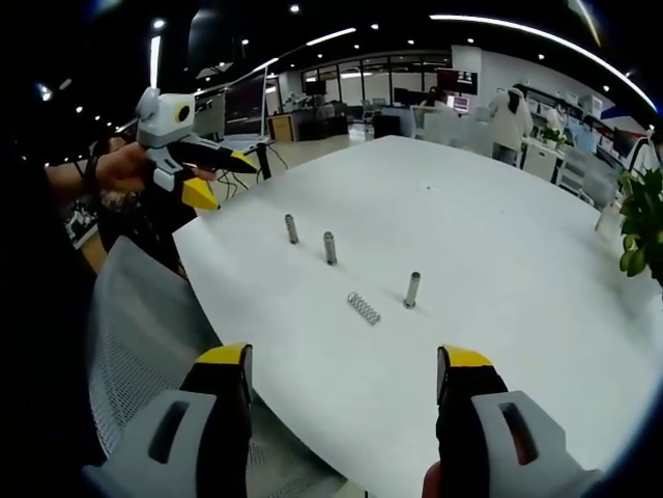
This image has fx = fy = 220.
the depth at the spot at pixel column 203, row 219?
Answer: 54.7 centimeters
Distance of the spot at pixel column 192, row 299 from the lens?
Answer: 33.6 centimeters
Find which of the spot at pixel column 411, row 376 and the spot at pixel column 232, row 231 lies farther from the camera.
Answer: the spot at pixel column 232, row 231
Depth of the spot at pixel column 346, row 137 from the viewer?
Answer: 461.4 centimeters
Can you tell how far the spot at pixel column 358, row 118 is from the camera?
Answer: 490.2 centimeters
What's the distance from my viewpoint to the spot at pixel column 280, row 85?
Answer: 453.7 centimeters
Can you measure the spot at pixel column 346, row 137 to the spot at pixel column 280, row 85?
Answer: 259.0 centimeters
